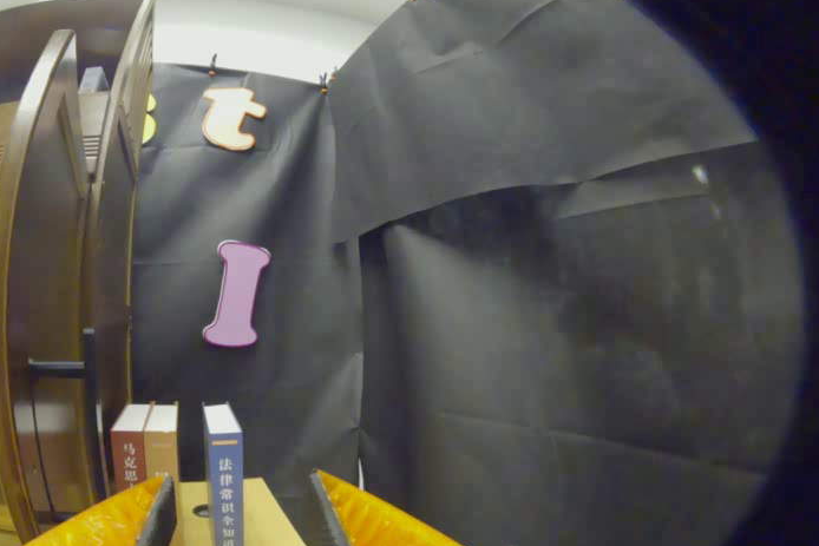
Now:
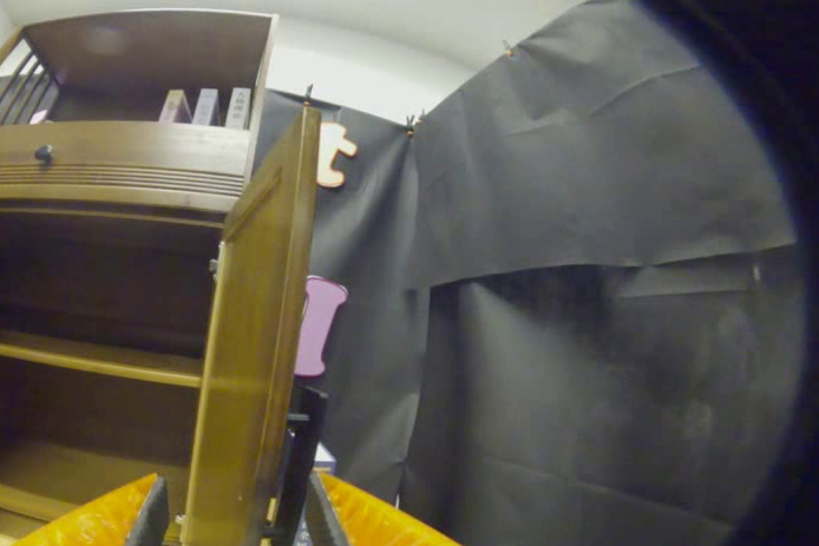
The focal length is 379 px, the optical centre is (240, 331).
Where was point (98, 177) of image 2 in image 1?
out of view
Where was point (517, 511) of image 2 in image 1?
[484, 468]
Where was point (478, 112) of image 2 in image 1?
[384, 57]
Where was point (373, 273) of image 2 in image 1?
[297, 231]
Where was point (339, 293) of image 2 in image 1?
[261, 255]
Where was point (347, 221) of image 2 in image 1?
[262, 182]
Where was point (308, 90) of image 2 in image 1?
[213, 60]
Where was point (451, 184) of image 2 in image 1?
[365, 131]
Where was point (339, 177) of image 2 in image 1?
[248, 139]
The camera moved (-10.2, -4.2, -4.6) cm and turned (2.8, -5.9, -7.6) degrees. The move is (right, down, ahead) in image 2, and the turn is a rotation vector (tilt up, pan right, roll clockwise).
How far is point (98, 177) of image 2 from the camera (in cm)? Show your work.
In image 1: out of view, so can't triangulate
Estimated depth ≈ 43.5 cm
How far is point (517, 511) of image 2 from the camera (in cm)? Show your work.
In image 1: (484, 468)
Lens distortion: too large to triangulate
Estimated depth ≈ 52.2 cm
